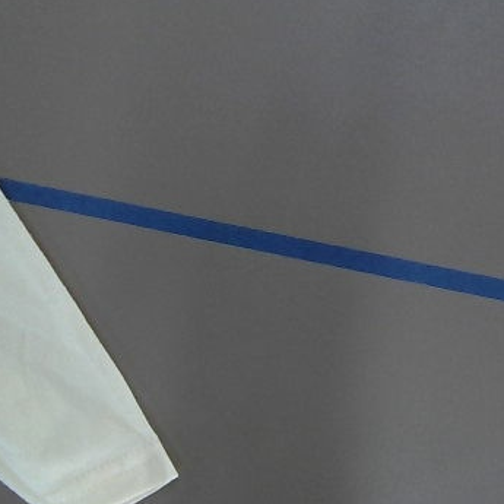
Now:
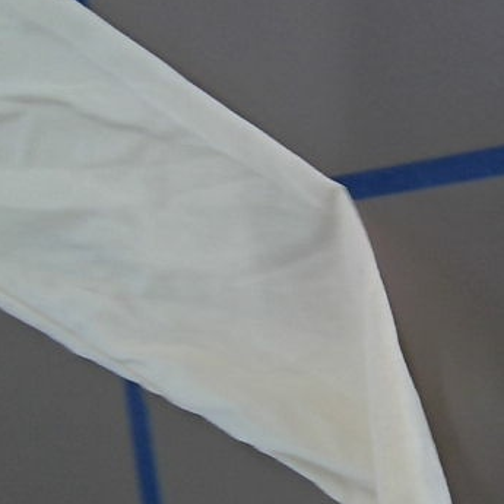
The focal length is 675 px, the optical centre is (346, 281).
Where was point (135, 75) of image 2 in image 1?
out of view
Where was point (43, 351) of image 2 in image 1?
out of view
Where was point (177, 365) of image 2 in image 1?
out of view
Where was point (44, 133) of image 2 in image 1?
out of view
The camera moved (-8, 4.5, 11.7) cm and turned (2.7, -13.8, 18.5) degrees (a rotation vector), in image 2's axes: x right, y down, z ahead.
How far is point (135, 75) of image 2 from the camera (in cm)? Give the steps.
Match in image 1: out of view, so can't triangulate
Estimated depth ~ 26.5 cm
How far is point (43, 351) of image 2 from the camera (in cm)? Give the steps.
Match in image 1: out of view, so can't triangulate
Estimated depth ~ 28.6 cm
